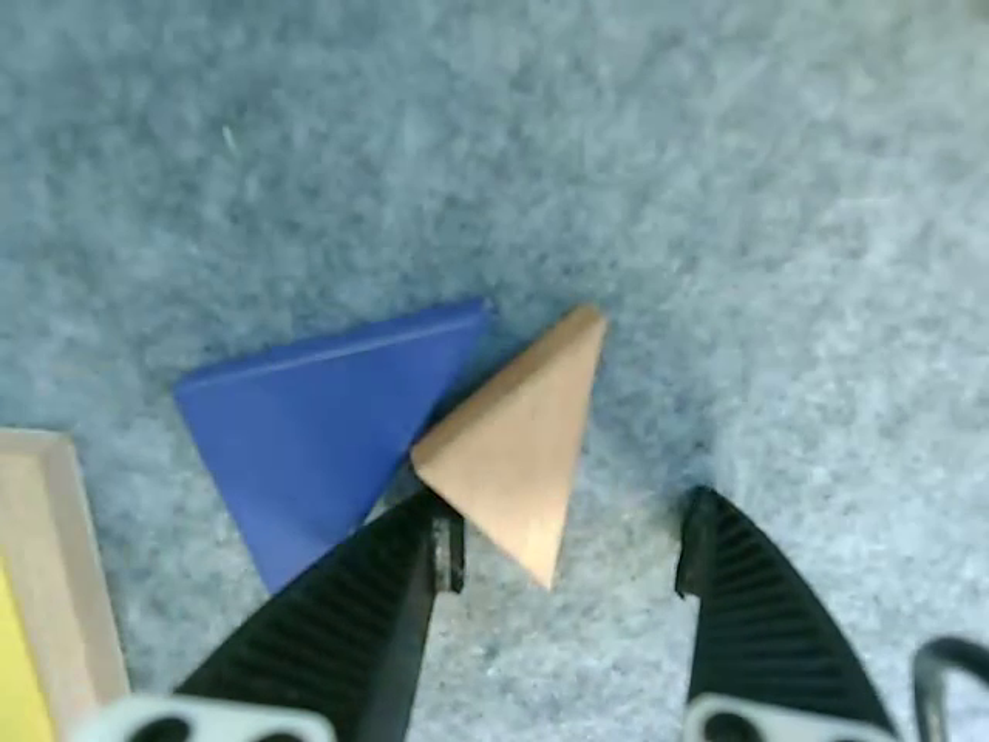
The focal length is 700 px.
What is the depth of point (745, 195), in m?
0.098
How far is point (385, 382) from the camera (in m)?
0.105
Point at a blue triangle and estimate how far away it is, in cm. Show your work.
Location: (303, 428)
Endpoints: (219, 489), (460, 369)
Apparent size = sqrt((460 - 219)^2 + (489 - 369)^2) = 269 px
Physical size: about 4.4 cm
Depth = focal length * physical size / apparent size = 700 * 4.4 / 269 = 11.4 cm
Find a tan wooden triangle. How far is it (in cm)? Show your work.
Location: (499, 459)
Endpoints: (443, 420), (579, 449)
Apparent size = sqrt((579 - 443)^2 + (449 - 420)^2) = 139 px
Physical size: about 2.1 cm
Depth = focal length * physical size / apparent size = 700 * 2.1 / 139 = 10.6 cm
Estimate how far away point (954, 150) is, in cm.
9.6
